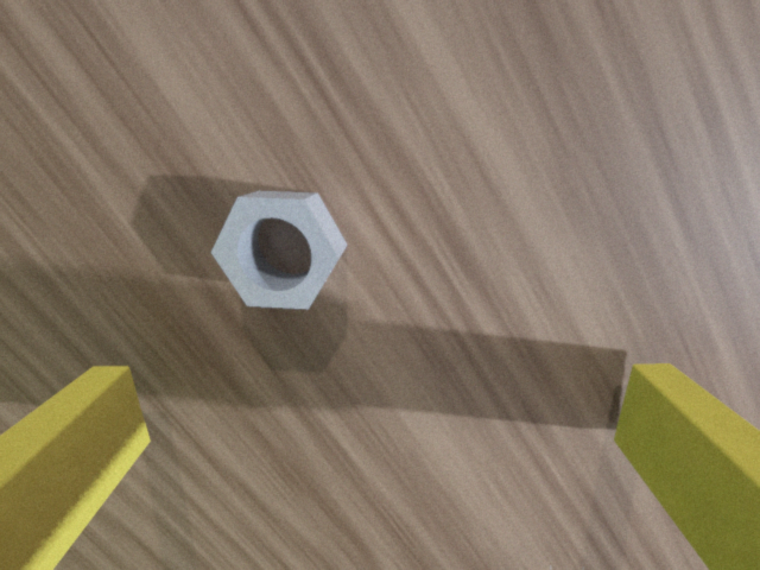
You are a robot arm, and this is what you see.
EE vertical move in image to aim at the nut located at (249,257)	Up
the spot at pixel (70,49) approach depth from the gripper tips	1 centimeter
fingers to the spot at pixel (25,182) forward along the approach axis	1 centimeter
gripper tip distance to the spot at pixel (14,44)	9 centimeters
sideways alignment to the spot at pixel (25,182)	Left by 7 centimeters
